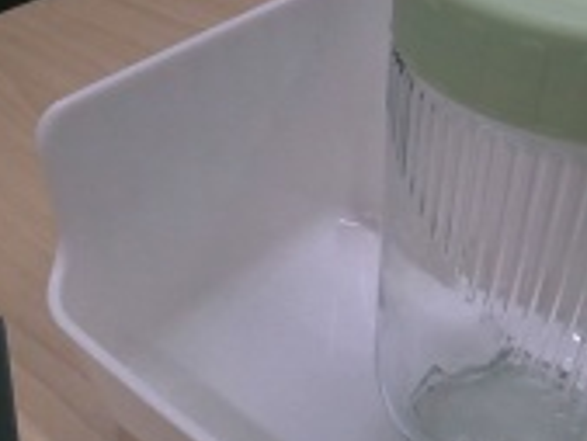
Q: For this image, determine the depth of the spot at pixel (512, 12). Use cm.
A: That's 10.8 centimeters.
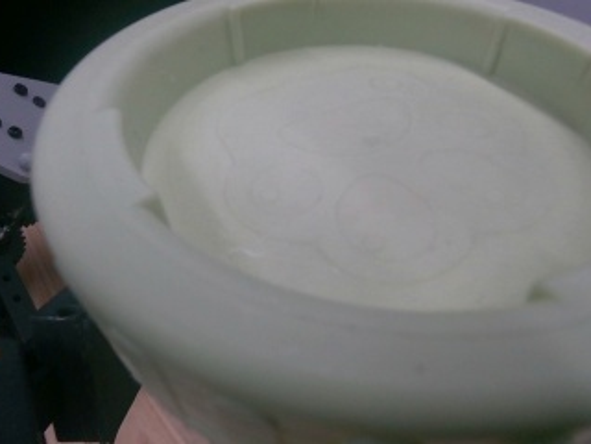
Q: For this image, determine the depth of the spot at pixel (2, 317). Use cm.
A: That's 16.9 centimeters.
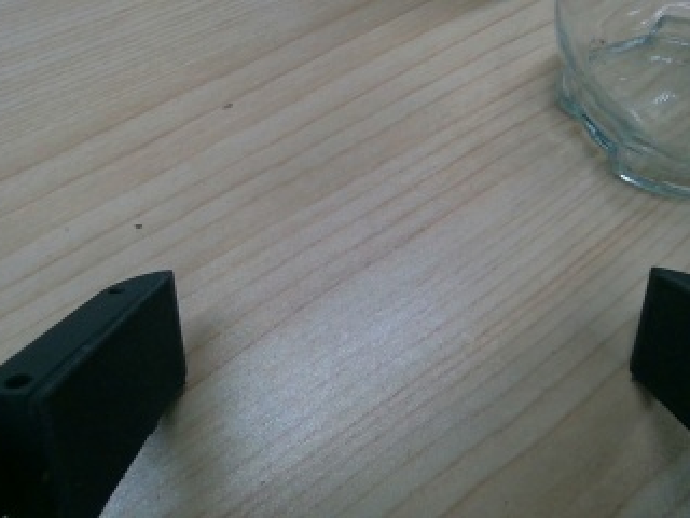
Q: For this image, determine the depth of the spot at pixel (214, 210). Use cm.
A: That's 11.9 centimeters.
